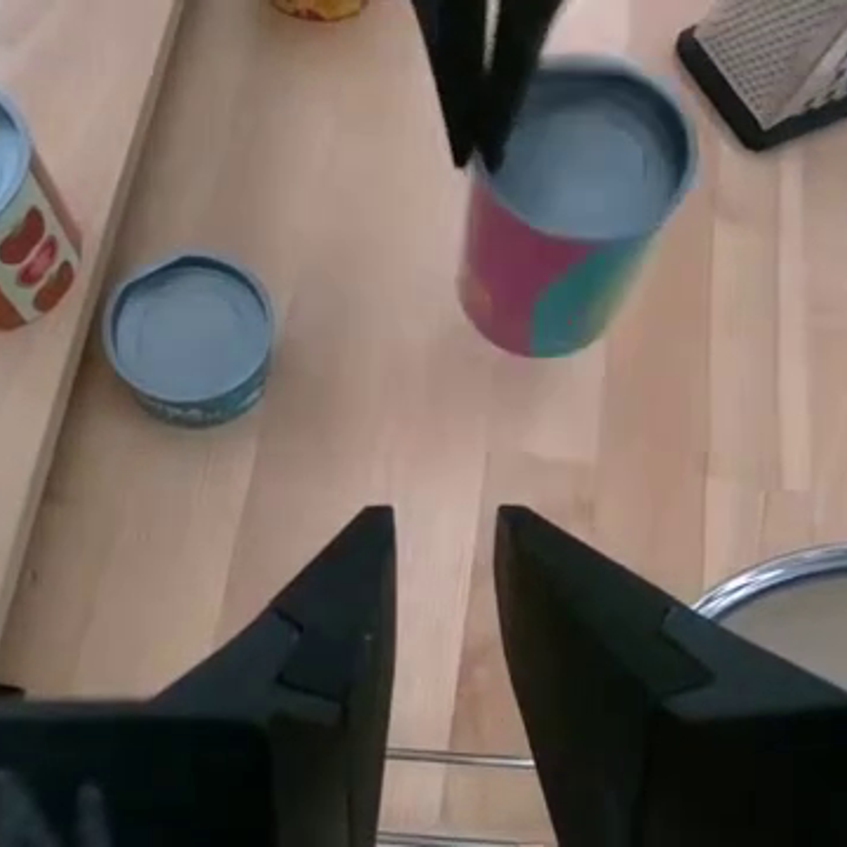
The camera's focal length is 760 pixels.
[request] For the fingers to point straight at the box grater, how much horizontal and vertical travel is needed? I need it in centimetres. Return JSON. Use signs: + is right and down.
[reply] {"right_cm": 18.3, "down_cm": -9.0}
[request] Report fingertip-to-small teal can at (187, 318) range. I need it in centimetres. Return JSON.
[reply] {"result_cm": 21.8}
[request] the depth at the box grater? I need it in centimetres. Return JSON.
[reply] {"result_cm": 35.0}
